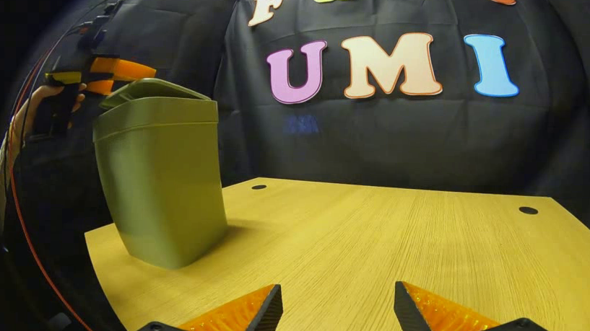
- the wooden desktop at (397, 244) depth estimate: 34 cm
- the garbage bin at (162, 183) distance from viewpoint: 31 cm
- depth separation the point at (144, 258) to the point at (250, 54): 74 cm
